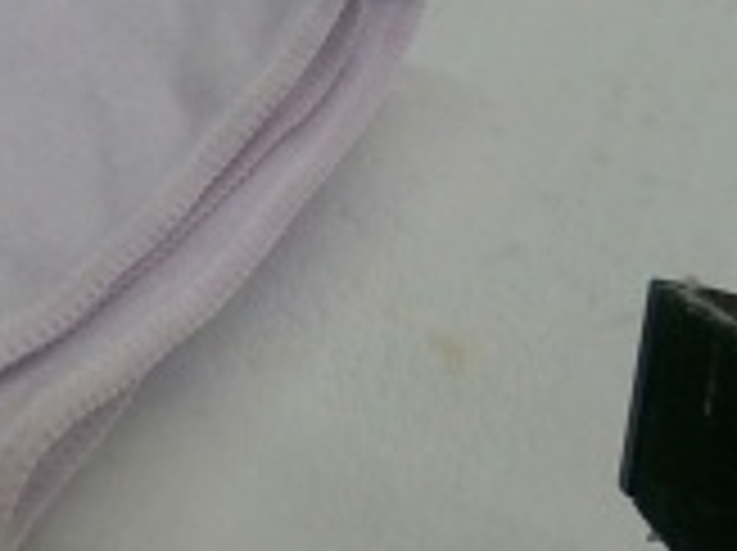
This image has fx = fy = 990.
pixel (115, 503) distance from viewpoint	15.9 centimeters
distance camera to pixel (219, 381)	18.1 centimeters
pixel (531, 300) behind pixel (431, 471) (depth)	3.4 centimeters
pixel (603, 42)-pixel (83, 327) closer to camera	Pixel (83, 327)
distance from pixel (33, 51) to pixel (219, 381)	8.1 centimeters
